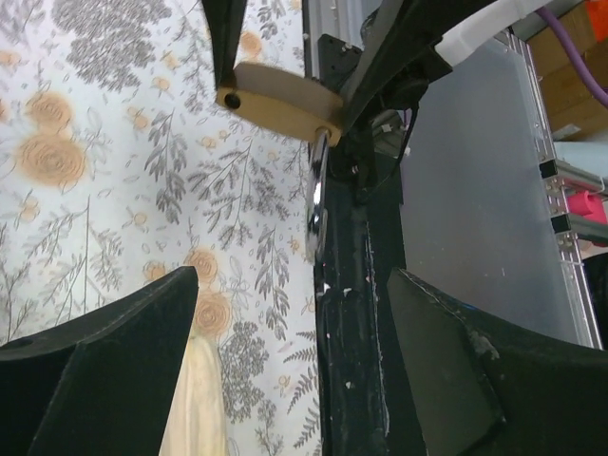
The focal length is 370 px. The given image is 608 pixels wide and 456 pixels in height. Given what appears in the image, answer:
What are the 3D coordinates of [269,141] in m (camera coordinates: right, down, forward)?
(-0.029, -0.095, 0.392)

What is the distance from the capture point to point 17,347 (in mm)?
71

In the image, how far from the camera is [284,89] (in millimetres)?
195

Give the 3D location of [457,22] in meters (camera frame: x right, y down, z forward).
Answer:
(0.059, -0.077, 0.136)

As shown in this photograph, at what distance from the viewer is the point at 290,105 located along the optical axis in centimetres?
18.5

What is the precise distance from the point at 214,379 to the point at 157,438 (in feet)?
0.528

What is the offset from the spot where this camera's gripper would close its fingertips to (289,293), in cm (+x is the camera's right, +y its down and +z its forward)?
(-0.6, 4.1, 20.9)

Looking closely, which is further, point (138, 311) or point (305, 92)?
point (305, 92)

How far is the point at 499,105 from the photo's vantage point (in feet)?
2.209

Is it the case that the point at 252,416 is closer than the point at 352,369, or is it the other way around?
the point at 252,416

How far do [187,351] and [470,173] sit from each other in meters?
0.496

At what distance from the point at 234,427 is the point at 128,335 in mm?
252

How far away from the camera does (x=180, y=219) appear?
0.324 meters

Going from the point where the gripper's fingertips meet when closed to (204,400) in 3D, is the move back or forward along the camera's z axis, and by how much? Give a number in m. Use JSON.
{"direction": "forward", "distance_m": 0.106}

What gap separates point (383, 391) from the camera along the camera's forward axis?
15.06 inches

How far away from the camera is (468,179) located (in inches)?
22.21

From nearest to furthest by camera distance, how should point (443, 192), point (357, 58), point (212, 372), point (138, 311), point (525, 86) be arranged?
point (138, 311)
point (212, 372)
point (357, 58)
point (443, 192)
point (525, 86)

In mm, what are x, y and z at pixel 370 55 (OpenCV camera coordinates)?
(35, -82, 173)

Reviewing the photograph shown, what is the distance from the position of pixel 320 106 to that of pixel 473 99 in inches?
21.59

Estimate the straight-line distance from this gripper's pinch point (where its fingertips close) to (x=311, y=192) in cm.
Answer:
4.2

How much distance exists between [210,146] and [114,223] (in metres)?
0.115

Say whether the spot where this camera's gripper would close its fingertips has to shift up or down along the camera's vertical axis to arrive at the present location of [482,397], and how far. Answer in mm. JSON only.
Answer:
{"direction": "down", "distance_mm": 17}

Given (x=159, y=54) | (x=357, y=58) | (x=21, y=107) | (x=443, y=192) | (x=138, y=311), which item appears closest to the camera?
(x=138, y=311)

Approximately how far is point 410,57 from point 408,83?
0.209 meters

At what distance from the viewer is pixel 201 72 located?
372 mm

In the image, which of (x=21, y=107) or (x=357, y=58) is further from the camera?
(x=357, y=58)

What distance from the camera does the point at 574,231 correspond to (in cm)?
65.2
